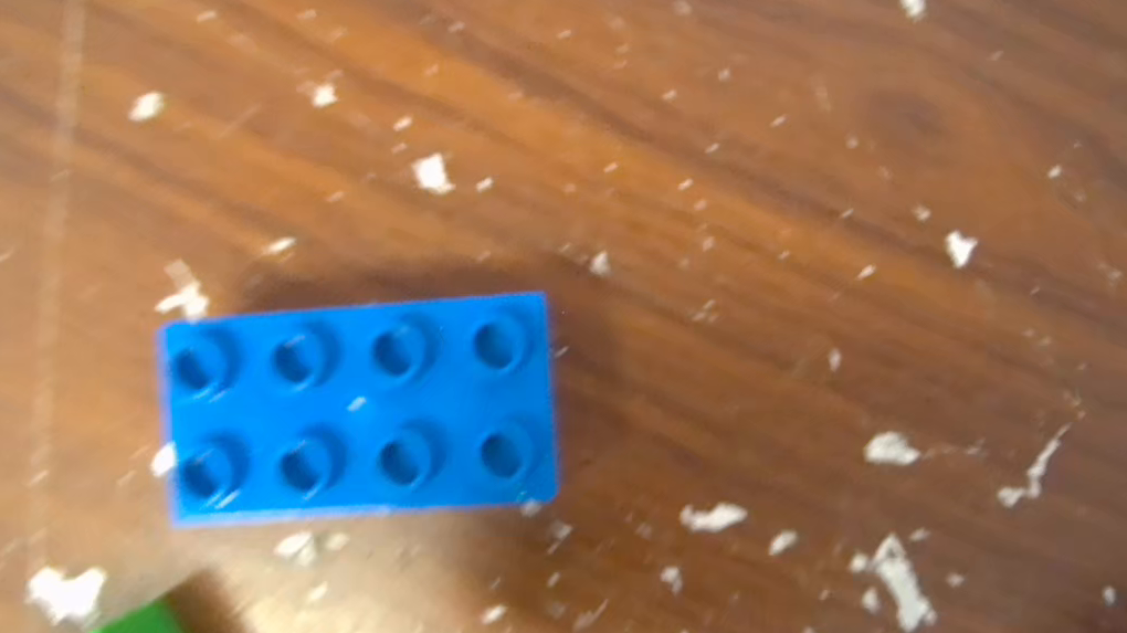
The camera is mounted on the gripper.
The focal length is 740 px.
**Depth estimate for the small blue brick near (382,408), please. Report lengths in mm. Roughly is fine. Spell it out.**
One hundred twenty millimetres

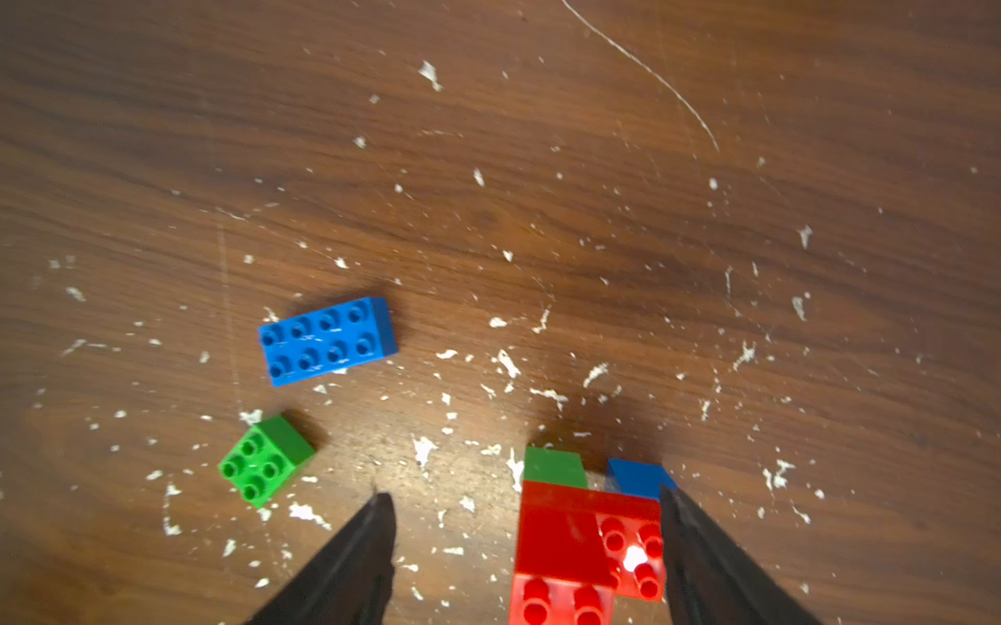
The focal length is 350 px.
**Depth estimate for the long blue lego brick near (339,337), please. Report lengths in mm. Roughly is fine. Spell it out.**
One hundred eighty-seven millimetres

